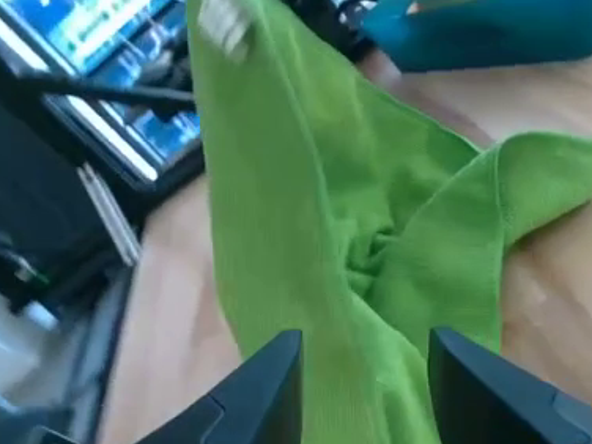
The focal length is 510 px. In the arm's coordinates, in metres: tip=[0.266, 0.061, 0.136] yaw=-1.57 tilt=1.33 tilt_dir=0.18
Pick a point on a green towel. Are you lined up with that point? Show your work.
Green towel: at (399, 189)
Where the gripper would land if it went straight down: below the image
Offset right in the image ≈ -0.022 m
Offset up in the image ≈ 0.245 m
Image right, in the arm's axes = (cos(yaw), sin(yaw)) = (cos(-1.57), sin(-1.57)) = (0.001, -1.000)
Image up, in the arm's axes = (-sin(yaw), cos(yaw)) = (1.000, 0.001)
Move = offset right * image right + offset up * image up = -0.022 * (0.001, -1.000) + 0.245 * (1.000, 0.001) = (0.245, 0.022) m
Goal = tip + move = (0.266, 0.061) + (0.245, 0.022) = (0.511, 0.083) m
Distance to move = sqrt(0.245^2 + 0.022^2) = 0.246 m
Lined up (within 0.02 m)? 0.246 >= 0.02, so no
